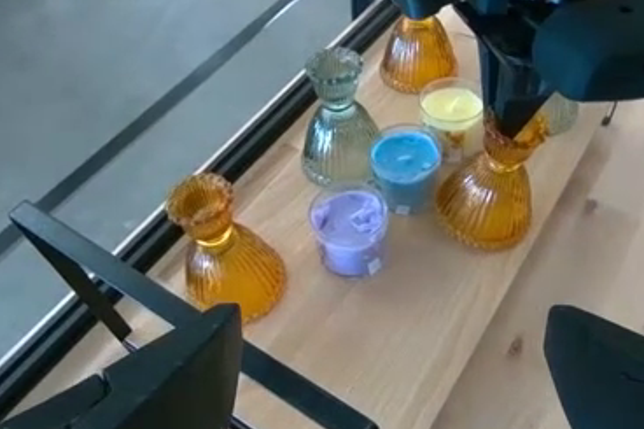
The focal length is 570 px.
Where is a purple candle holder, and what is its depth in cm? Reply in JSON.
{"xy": [349, 216], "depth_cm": 37.4}
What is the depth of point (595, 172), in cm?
48.0
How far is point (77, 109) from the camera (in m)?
1.965
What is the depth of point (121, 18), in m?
2.293
